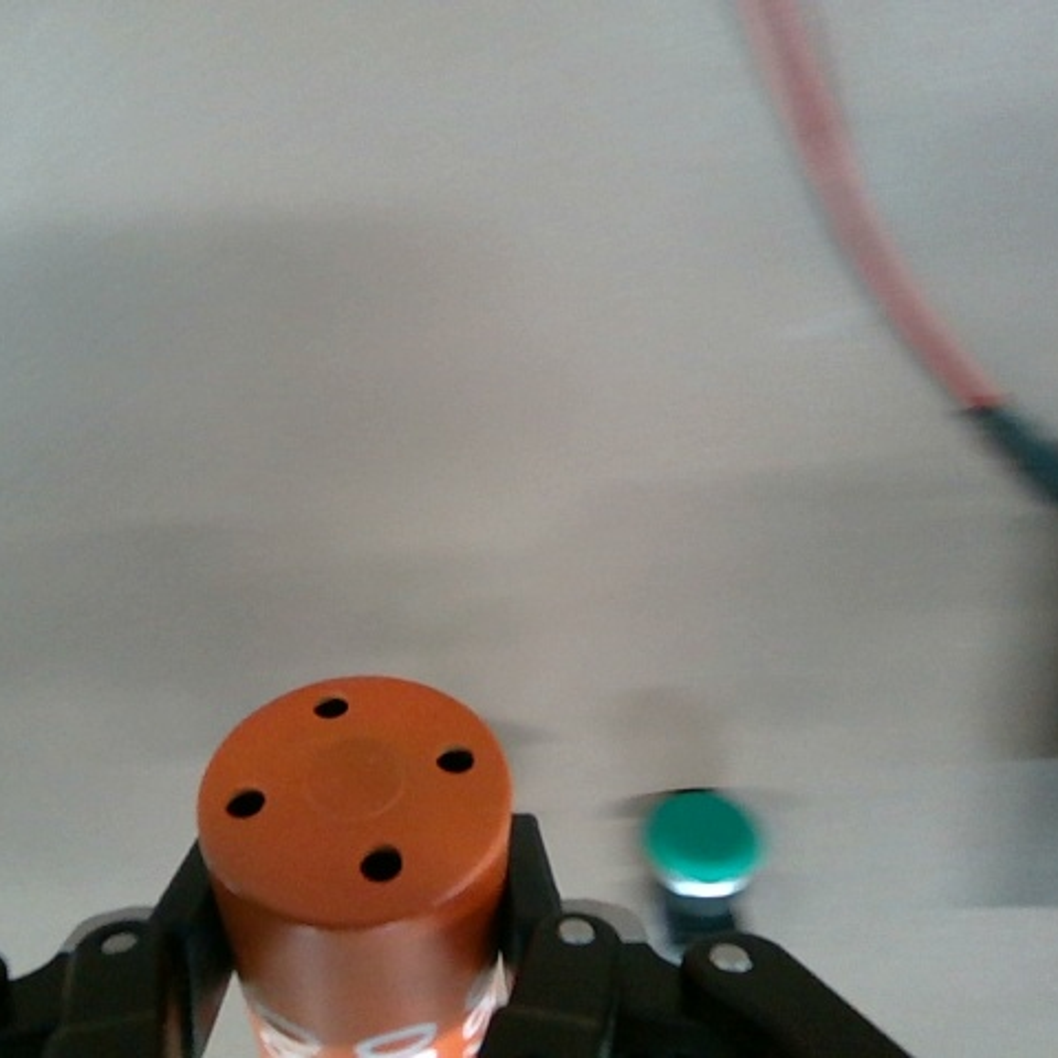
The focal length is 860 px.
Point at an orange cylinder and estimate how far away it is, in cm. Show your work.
Pixel: (355, 847)
Endpoints: (206, 867), (508, 867)
Apparent span = 508 - 206 = 302 px
True span: about 4.2 cm
Distance from the camera = focal length * true span / apparent span = 860 * 4.2 / 302 = 12.0 cm
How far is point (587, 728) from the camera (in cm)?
29.8
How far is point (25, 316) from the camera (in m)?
0.246
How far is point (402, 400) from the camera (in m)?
0.251
